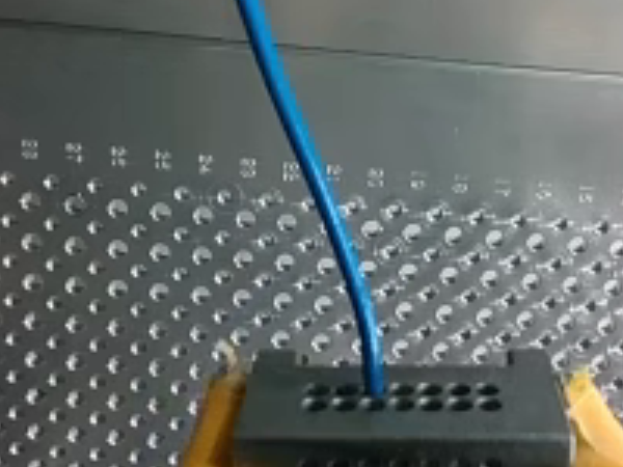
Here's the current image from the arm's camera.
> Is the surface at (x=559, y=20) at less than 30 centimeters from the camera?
no
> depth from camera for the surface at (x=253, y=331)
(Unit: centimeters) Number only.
46.4
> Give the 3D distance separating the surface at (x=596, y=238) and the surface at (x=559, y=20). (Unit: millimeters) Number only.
103
